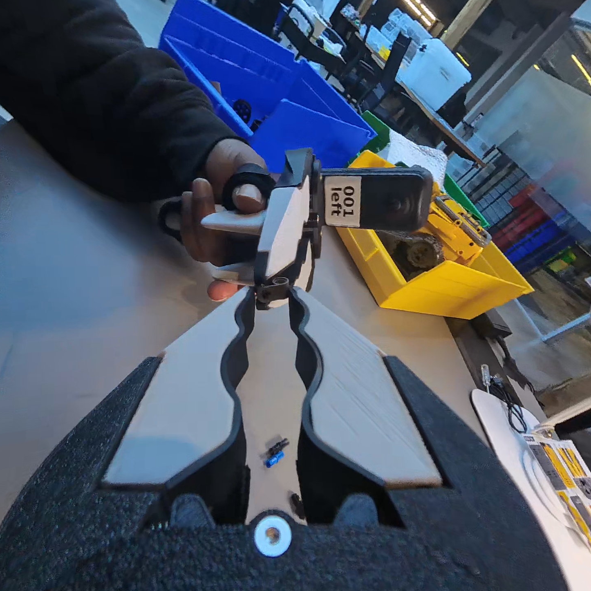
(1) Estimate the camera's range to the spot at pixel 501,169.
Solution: 518.3 centimeters
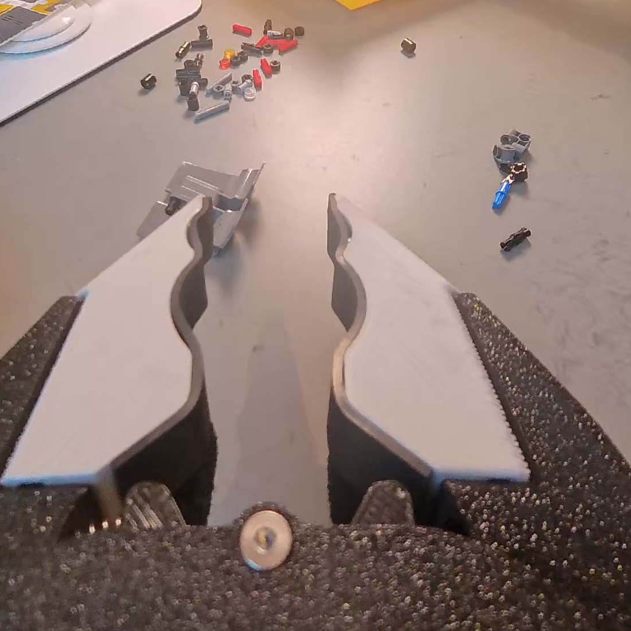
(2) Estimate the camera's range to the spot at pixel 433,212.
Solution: 23.7 centimeters
